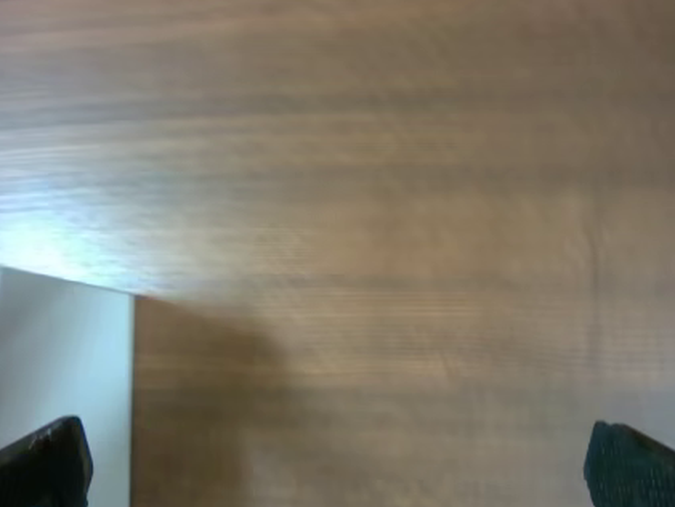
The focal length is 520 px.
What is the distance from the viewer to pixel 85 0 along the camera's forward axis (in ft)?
1.092

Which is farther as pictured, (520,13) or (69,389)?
(520,13)

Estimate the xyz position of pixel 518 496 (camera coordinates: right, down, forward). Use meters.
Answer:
(0.087, 0.117, 0.246)

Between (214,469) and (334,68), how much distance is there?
0.752 ft

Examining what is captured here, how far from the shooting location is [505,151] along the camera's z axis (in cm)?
27.9

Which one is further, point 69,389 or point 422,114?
point 422,114

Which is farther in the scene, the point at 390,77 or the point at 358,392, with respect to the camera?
the point at 390,77

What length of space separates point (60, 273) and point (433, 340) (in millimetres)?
213

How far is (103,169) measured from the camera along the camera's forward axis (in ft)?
1.014

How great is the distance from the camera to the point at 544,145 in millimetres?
276

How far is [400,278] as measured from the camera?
274 millimetres

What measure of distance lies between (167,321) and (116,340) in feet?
0.091

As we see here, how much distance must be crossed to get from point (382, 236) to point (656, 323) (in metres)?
0.144

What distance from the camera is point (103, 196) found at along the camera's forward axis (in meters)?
0.306

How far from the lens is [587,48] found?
283mm

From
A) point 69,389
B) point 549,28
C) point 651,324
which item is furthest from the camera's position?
point 549,28

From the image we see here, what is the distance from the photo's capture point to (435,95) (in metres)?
0.290

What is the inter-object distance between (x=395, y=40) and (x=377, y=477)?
0.238 m

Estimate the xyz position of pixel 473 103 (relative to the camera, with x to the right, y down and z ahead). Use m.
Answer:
(0.076, -0.083, 0.286)

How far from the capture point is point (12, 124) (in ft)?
1.060

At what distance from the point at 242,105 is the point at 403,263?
132 millimetres

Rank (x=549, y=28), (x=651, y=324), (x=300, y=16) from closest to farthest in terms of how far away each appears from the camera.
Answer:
(x=651, y=324) < (x=549, y=28) < (x=300, y=16)

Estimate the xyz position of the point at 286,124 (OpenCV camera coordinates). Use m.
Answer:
(-0.029, -0.074, 0.299)
